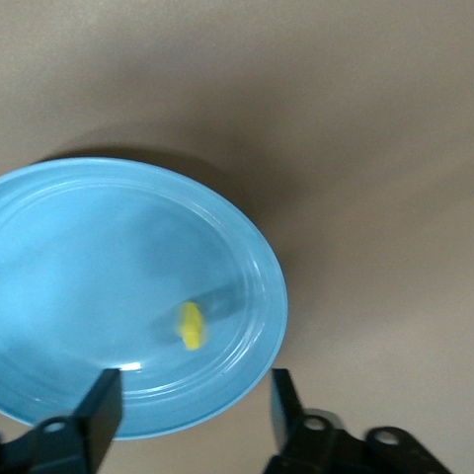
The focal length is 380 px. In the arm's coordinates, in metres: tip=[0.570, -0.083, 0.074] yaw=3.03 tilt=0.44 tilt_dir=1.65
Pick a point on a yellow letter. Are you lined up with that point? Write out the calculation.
Yellow letter: pixel (192, 326)
Where the gripper would land: (190, 282)
Error right in the image ~ -0.001 m
Error up in the image ~ -0.027 m
Image right, in the arm's axes = (cos(yaw), sin(yaw)) = (cos(3.03), sin(3.03)) = (-0.994, 0.111)
Image up, in the arm's axes = (-sin(yaw), cos(yaw)) = (-0.111, -0.994)
Move = error right * image right + error up * image up = -0.001 * (-0.994, 0.111) + (-0.027) * (-0.111, -0.994) = (0.004, 0.027) m
New position = tip + move = (0.570, -0.083) + (0.004, 0.027) = (0.574, -0.056) m
Length of the move = sqrt(0.004**2 + 0.027**2) = 0.027 m
Lined up (within 0.02 m)? 0.027 >= 0.02, so no
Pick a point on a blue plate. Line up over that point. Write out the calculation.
Blue plate: pixel (20, 267)
Where the gripper would land: (190, 282)
Error right in the image ~ -0.095 m
Error up in the image ~ 0.019 m
Image right, in the arm's axes = (cos(yaw), sin(yaw)) = (cos(3.03), sin(3.03)) = (-0.994, 0.111)
Image up, in the arm's axes = (-sin(yaw), cos(yaw)) = (-0.111, -0.994)
Move = error right * image right + error up * image up = -0.095 * (-0.994, 0.111) + 0.019 * (-0.111, -0.994) = (0.092, -0.029) m
New position = tip + move = (0.570, -0.083) + (0.092, -0.029) = (0.662, -0.112) m
Length of the move = sqrt(0.092**2 + (-0.029)**2) = 0.096 m
Lined up before the move (within 0.02 m)? 0.096 >= 0.02, so no
